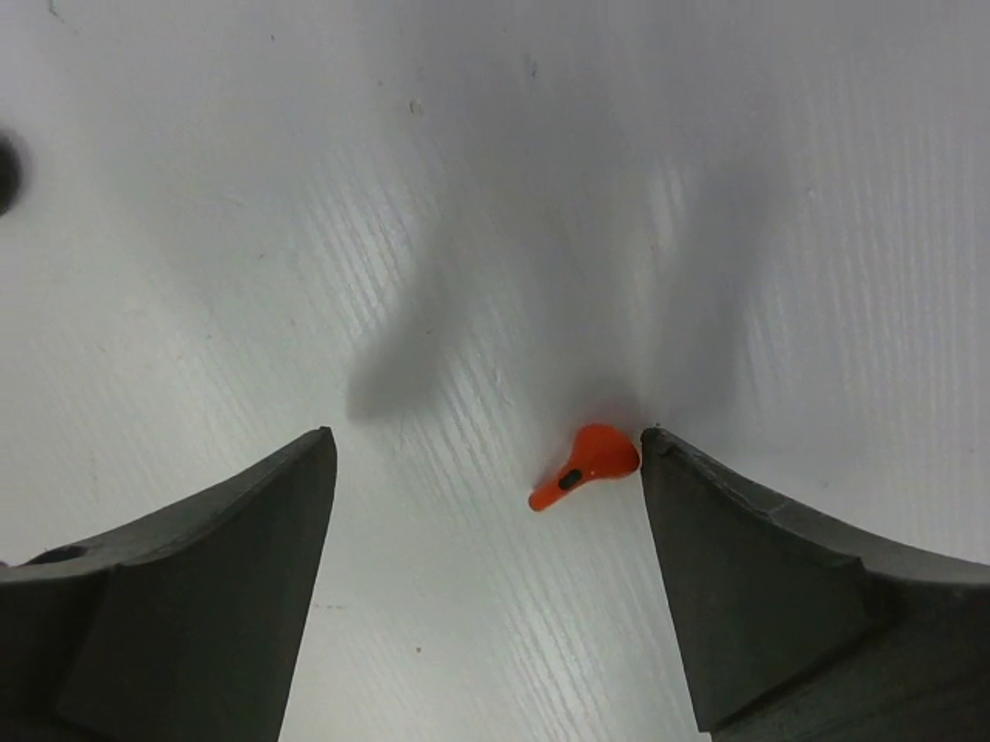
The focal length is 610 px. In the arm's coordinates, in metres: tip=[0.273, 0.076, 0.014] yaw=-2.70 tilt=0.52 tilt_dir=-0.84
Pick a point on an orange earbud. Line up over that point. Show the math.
Orange earbud: at (604, 452)
Where the gripper would land: (491, 429)
Gap right in the image ≈ 0.029 m
Gap up in the image ≈ -0.002 m
Image right, in the arm's axes = (cos(yaw), sin(yaw)) = (cos(-2.70), sin(-2.70)) = (-0.904, -0.427)
Image up, in the arm's axes = (-sin(yaw), cos(yaw)) = (0.427, -0.904)
Move = gap right × image right + gap up × image up = 0.029 × (-0.904, -0.427) + (-0.002) × (0.427, -0.904) = (-0.027, -0.011) m
Goal = tip + move = (0.273, 0.076) + (-0.027, -0.011) = (0.246, 0.065) m
Distance to move = √((-0.027)² + (-0.011)²) = 0.029 m
Lined up already (within 0.02 m)? 0.029 ≥ 0.02, so no
